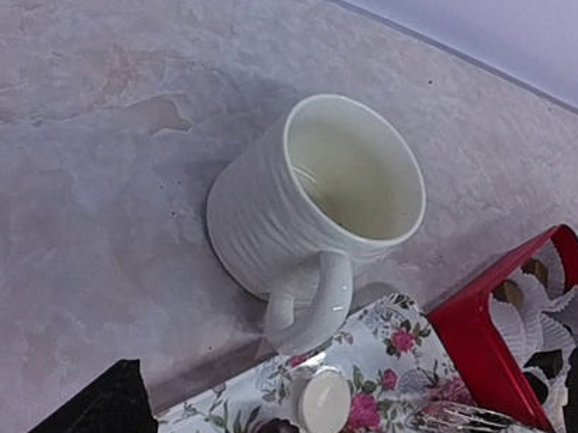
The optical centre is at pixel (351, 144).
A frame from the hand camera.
**Express the location of the white mug relative to the camera as a 3D vector in m, with the axes being x right, y down, z forward.**
-0.011, 0.038, 0.221

